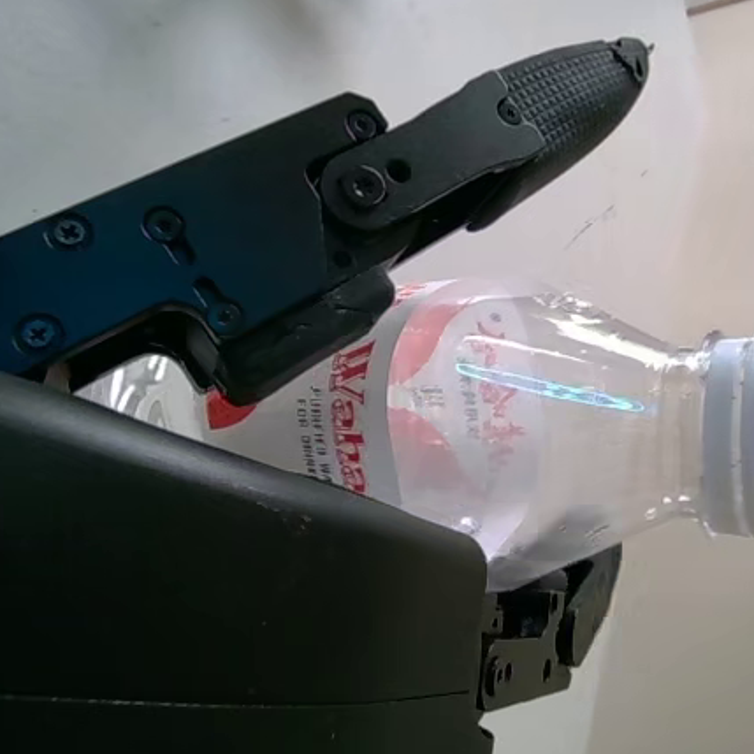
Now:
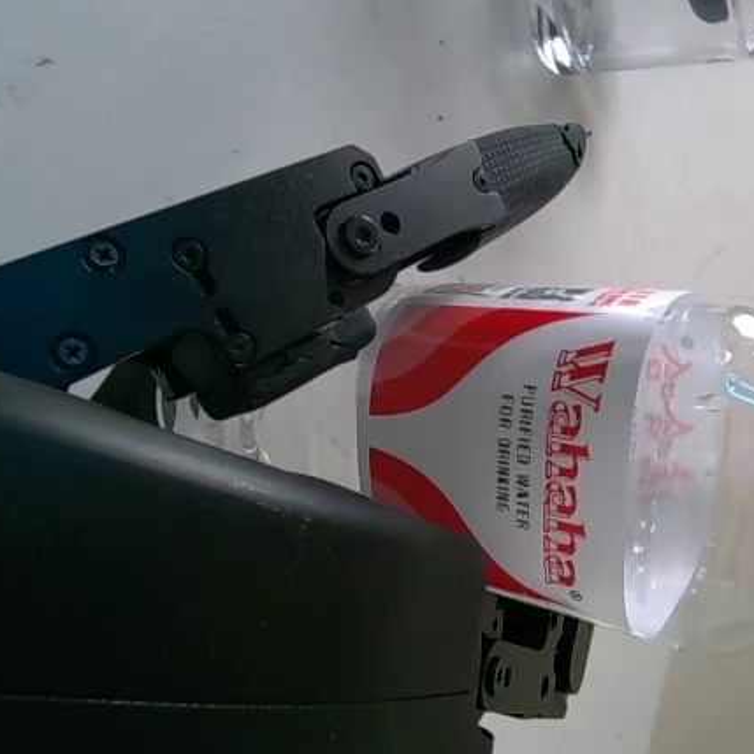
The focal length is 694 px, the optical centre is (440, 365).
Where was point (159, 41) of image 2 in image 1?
out of view
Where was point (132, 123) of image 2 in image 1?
out of view
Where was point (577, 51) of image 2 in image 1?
out of view
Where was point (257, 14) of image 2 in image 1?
out of view
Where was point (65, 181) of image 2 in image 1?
out of view
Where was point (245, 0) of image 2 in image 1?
out of view
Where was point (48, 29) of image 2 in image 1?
out of view
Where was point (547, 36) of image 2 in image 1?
out of view
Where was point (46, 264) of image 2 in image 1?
on the gripper
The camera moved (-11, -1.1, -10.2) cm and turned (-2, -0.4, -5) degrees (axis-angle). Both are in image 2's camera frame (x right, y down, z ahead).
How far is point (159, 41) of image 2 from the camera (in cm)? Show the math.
Match in image 1: out of view, so can't triangulate
Depth by eye ≈ 15.3 cm
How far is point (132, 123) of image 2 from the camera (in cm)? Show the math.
Match in image 1: out of view, so can't triangulate
Depth by eye ≈ 14.9 cm
